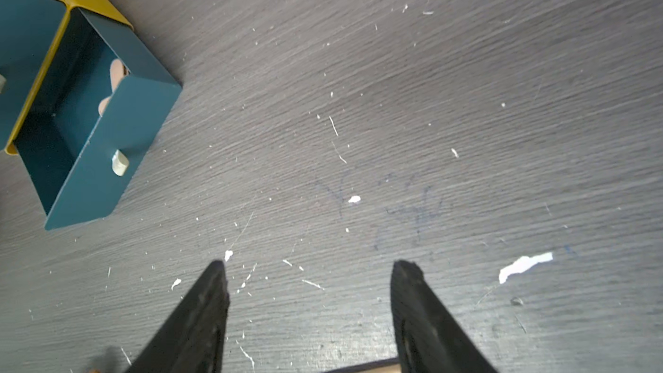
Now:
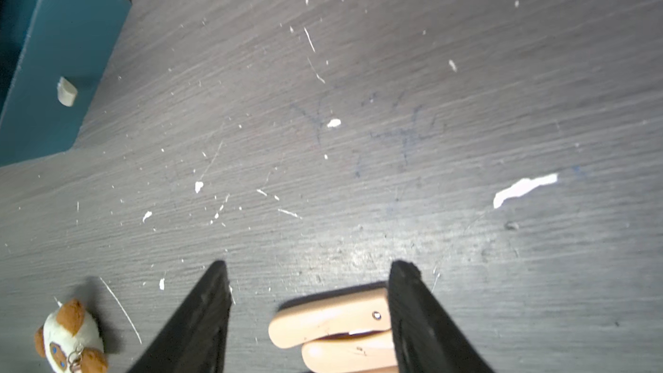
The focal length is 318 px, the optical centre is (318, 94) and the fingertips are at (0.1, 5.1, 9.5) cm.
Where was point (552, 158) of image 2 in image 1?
[545, 238]
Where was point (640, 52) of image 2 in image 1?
[606, 149]
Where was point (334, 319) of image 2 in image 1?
out of view
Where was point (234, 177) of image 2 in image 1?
[262, 247]
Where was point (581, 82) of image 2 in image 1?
[563, 171]
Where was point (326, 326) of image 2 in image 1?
out of view
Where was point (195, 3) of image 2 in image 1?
[237, 91]
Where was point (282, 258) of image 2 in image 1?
[305, 331]
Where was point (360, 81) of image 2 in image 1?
[377, 163]
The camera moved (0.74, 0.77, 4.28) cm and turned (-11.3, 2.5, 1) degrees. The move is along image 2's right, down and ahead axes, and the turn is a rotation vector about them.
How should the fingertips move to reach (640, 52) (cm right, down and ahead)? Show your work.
Match in image 1: (606, 149)
Lens distortion: small
Corrected for the turn = (606, 149) rotated by (11.3, -2.5, -1) degrees = (579, 80)
Disparity in x = 579 - 640 = -61 px
Pixels from centre = 579 - 318 = 261 px
Depth = (focal length * move right - pixels from centre * move ahead) / disparity = (318 * 0.74 - 261 * 4.28) / (-61) = (235.32 - 1117.08) / (-61) = -881.76 / (-61) = 14.5 cm
Right of the camera = (x - centre x) * depth / focal length = (640 - 318) * 14.5 / 318 = 14.7 cm
Down from the camera = (y - centre y) * depth / focal length = (52 - 94) * 14.5 / 318 = -1.9 cm
From the fingertips = (right, down, depth) - fingertips = (14.7, -1.9, 14.5) - (0.1, 5.1, 9.5) = (14.6, -7.0, 5.0) cm
Would the fingertips close on that exact spot? no
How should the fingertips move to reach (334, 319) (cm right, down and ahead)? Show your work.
Match in image 1: out of view, so can't triangulate
Depth by eye ~ 21.8 cm
Right of the camera ~ 1.1 cm
Down from the camera ~ 14.4 cm
From the fingertips = (right, down, depth) - fingertips = (1.1, 14.4, 21.8) - (0.1, 5.1, 9.5) = (1.0, 9.3, 12.3) cm
Would the fingertips close on that exact spot? no
